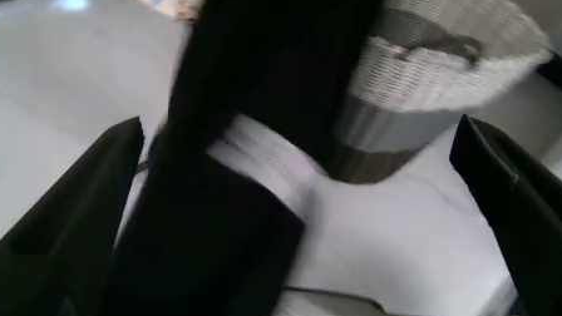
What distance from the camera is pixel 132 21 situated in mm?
1232

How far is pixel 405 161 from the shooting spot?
103.0 centimetres

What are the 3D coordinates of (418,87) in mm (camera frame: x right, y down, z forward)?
(252, -131, 750)

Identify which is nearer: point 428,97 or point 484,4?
point 428,97

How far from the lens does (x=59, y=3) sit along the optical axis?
119.9 centimetres

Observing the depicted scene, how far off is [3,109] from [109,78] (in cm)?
26.6

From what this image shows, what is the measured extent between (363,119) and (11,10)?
3.481 feet

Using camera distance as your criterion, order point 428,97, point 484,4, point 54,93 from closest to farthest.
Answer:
1. point 428,97
2. point 484,4
3. point 54,93

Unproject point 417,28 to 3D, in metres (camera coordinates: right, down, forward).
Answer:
(0.341, -0.326, 1.016)

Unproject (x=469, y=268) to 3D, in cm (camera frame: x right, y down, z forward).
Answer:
(46.3, 27.2, 102.3)

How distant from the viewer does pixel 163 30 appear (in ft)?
4.06

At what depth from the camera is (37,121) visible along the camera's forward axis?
963 mm

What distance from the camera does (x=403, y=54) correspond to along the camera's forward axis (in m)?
0.69

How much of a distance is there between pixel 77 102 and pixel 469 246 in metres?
1.07

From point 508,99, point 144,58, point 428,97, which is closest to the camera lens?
point 428,97

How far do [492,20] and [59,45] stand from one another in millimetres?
1115

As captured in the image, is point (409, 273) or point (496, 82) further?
point (409, 273)

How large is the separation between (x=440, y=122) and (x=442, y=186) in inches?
12.82

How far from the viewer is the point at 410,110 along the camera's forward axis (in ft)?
2.65

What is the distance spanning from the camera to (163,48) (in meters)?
1.20

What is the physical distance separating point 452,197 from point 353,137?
417mm

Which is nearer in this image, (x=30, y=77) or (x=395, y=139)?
(x=395, y=139)

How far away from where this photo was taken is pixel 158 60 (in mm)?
1164
